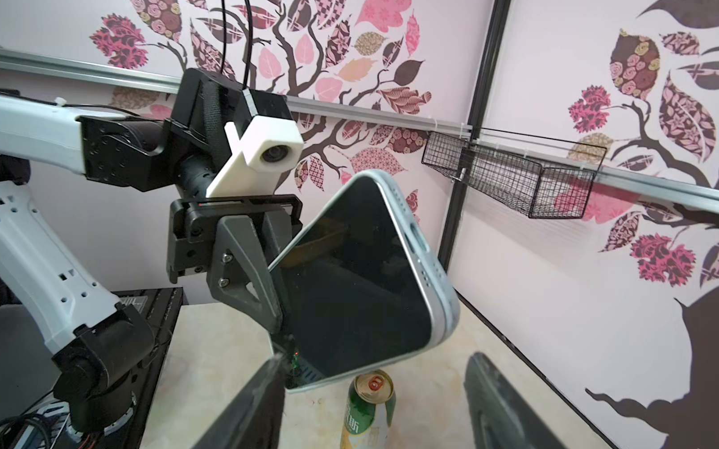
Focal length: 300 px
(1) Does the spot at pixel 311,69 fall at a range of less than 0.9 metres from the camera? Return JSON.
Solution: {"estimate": true}
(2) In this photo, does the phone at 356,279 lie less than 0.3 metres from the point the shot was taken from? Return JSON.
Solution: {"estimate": true}
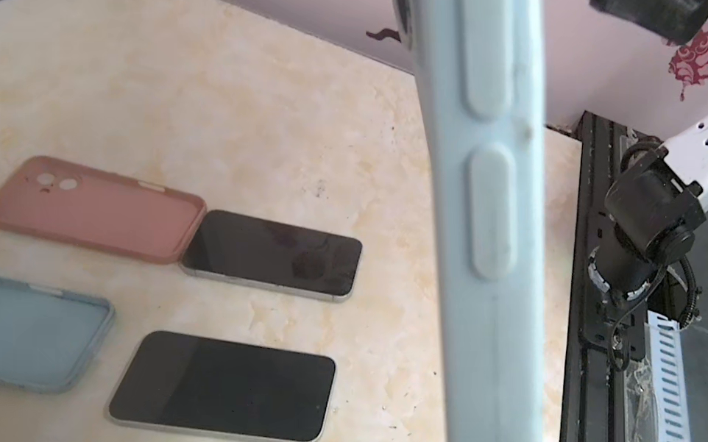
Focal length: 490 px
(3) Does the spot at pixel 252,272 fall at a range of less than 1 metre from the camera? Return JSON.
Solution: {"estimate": true}
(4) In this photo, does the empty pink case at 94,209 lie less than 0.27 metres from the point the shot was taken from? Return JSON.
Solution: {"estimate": false}
